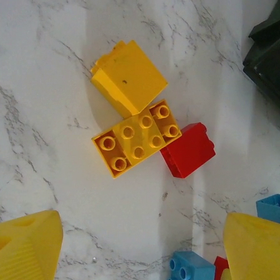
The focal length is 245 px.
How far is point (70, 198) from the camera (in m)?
0.175
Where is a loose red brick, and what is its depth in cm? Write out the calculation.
Pixel: (188, 150)
Edge pixels: (168, 165), (207, 135)
Span in pixels = √((207 − 168)² + (165 − 135)²) = 49 px
Actual span ≈ 4.1 cm
Distance from the camera = focal length × actual span ÷ span in pixels = 245 × 4.1 ÷ 49 = 20.5 cm
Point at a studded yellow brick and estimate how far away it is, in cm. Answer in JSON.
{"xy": [136, 138], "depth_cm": 17.4}
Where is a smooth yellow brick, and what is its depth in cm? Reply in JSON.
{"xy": [128, 78], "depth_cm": 15.9}
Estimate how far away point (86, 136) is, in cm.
18.0
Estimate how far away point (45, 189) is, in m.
0.169
